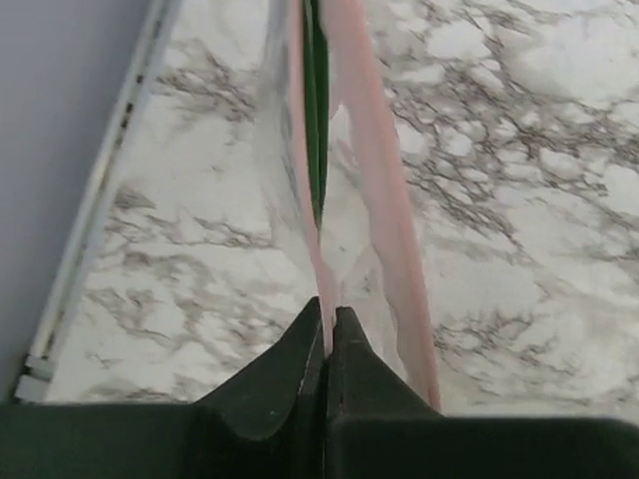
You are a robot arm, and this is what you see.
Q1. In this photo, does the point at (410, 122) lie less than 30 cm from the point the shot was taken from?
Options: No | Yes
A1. No

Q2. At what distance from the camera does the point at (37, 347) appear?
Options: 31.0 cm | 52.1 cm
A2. 52.1 cm

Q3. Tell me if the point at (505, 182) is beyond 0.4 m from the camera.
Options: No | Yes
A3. Yes

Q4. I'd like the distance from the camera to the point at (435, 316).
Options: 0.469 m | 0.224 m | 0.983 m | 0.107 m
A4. 0.469 m

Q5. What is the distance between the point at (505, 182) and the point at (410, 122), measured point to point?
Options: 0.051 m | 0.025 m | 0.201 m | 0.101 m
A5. 0.101 m

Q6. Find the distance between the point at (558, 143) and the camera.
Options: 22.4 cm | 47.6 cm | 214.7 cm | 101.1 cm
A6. 47.6 cm

